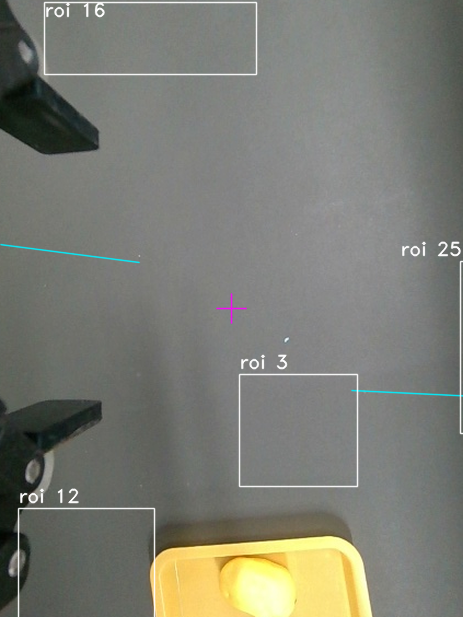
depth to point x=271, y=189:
0.542 m
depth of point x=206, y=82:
0.558 m
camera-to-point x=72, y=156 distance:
0.588 m
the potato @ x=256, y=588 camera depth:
0.488 m
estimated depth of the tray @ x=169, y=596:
0.543 m
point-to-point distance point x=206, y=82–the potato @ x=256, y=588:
0.630 m
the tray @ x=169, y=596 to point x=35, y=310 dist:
0.419 m
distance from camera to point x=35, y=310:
0.593 m
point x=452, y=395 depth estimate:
0.504 m
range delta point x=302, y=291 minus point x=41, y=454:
0.420 m
